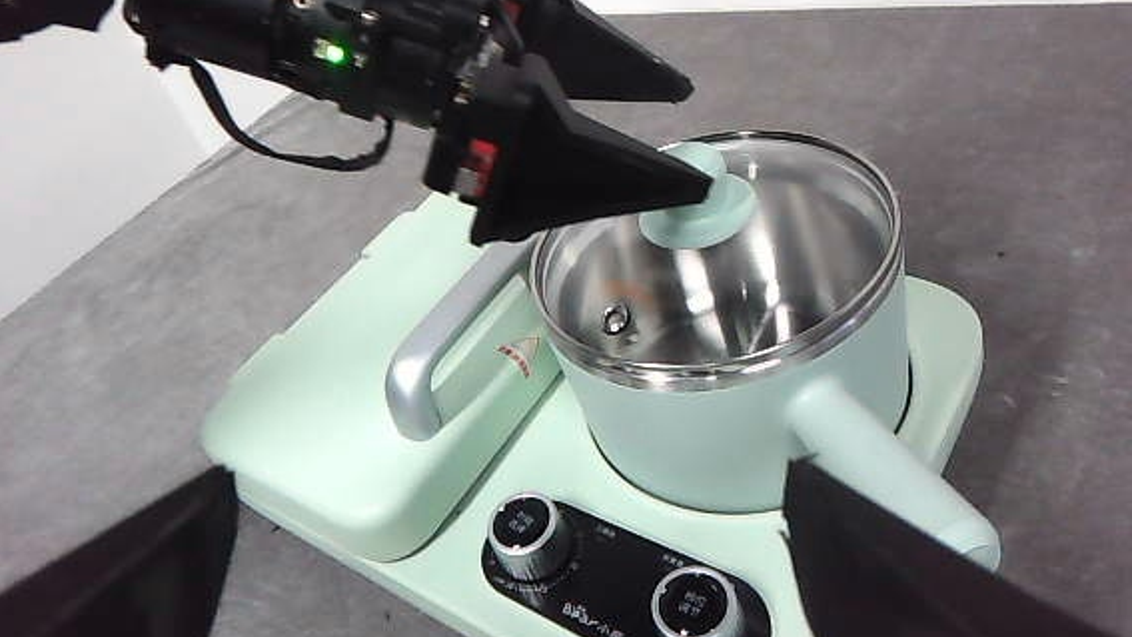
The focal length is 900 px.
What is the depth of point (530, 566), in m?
0.388
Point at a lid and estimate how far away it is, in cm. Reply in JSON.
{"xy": [663, 330], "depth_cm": 36.9}
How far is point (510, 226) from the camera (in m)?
0.337
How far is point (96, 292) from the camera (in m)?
0.843
